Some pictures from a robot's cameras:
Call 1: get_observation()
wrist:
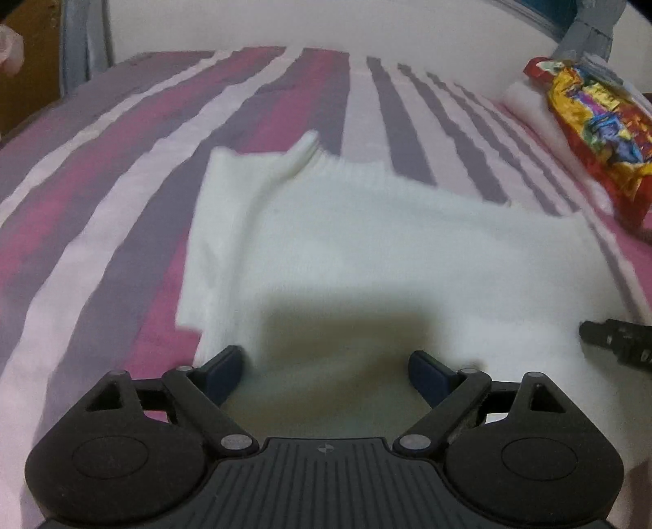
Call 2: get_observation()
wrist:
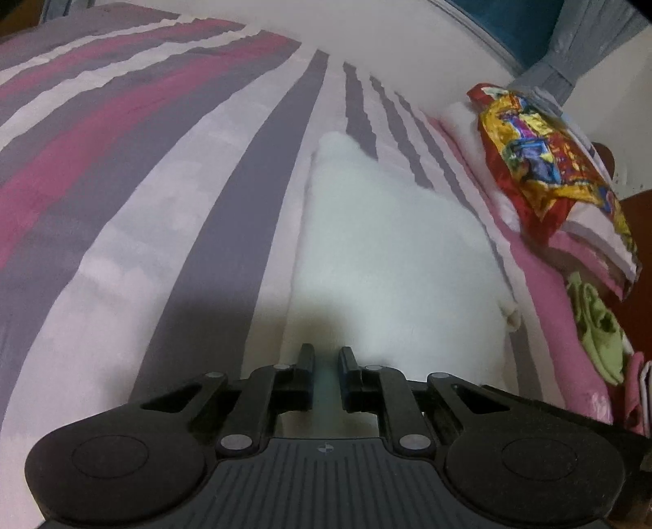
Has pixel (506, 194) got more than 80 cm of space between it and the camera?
No

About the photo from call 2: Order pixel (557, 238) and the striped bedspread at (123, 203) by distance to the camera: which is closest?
The striped bedspread at (123, 203), by the look of it.

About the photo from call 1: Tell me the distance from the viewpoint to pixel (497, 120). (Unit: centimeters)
That's 59.2 cm.

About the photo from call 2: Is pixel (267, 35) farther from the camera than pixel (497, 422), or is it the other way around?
Pixel (267, 35) is further.

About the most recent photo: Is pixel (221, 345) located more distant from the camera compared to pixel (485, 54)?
No

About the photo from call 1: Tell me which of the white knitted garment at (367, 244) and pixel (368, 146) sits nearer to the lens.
the white knitted garment at (367, 244)

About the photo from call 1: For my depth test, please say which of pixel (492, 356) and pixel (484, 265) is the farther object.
Probably pixel (484, 265).

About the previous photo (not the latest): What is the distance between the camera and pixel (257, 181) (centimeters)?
22.1 cm.

